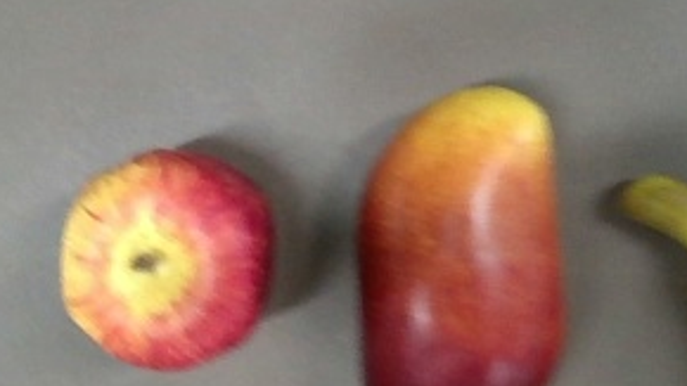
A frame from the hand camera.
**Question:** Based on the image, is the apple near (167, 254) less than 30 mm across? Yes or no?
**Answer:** No

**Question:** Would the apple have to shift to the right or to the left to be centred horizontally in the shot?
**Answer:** Right

